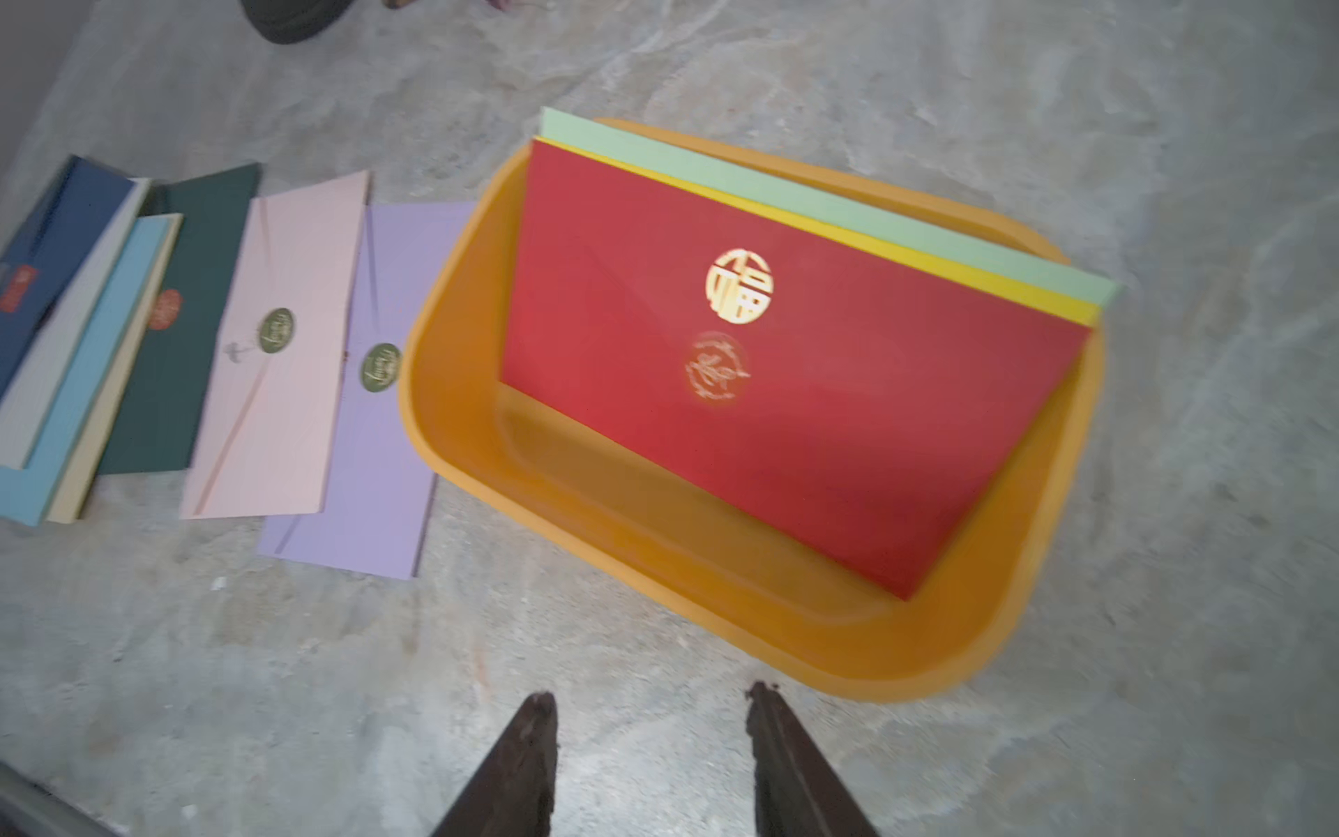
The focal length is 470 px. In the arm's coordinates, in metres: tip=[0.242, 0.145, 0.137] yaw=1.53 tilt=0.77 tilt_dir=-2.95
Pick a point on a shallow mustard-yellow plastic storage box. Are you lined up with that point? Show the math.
Shallow mustard-yellow plastic storage box: at (704, 538)
Spot straight below the gripper: (712, 644)
Offset right in the picture: about -0.003 m
Offset up in the picture: about 0.044 m
Picture right, in the arm's axes = (cos(yaw), sin(yaw)) = (cos(1.53), sin(1.53)) = (0.041, 0.999)
Picture up, in the arm's axes = (-sin(yaw), cos(yaw)) = (-0.999, 0.041)
Move = offset right * picture right + offset up * picture up = -0.003 * (0.041, 0.999) + 0.044 * (-0.999, 0.041) = (-0.044, -0.001) m
Target = tip + move = (0.242, 0.145) + (-0.044, -0.001) = (0.198, 0.144) m
Distance to move = sqrt((-0.044)^2 + (-0.001)^2) = 0.044 m
Lined up (within 0.02 m)? 0.044 >= 0.02, so no
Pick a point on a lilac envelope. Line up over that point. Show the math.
Lilac envelope: at (365, 536)
Spot straight below the gripper: (712, 644)
Offset right in the picture: about -0.194 m
Offset up in the picture: about 0.048 m
Picture right, in the arm's axes = (cos(yaw), sin(yaw)) = (cos(1.53), sin(1.53)) = (0.041, 0.999)
Picture up, in the arm's axes = (-sin(yaw), cos(yaw)) = (-0.999, 0.041)
Move = offset right * picture right + offset up * picture up = -0.194 * (0.041, 0.999) + 0.048 * (-0.999, 0.041) = (-0.056, -0.192) m
Target = tip + move = (0.242, 0.145) + (-0.056, -0.192) = (0.186, -0.047) m
Distance to move = sqrt((-0.056)^2 + (-0.192)^2) = 0.200 m
Lined up to begin with (within 0.02 m)? 0.200 >= 0.02, so no
